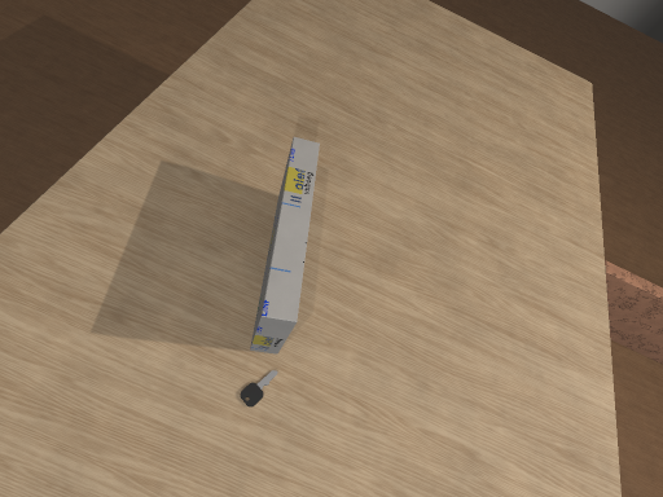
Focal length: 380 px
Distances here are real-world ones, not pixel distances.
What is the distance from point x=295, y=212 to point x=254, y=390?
181 millimetres.

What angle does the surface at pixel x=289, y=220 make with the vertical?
90°.

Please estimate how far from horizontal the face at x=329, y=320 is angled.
0°.

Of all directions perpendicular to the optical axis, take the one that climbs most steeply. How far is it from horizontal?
33°.

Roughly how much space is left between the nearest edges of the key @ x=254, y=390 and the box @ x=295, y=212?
17 millimetres.

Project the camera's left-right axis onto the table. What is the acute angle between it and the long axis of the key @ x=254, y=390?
45°.

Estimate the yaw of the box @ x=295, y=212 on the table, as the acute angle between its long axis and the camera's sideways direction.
85°.

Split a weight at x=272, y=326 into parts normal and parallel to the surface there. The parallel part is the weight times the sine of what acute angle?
90°.

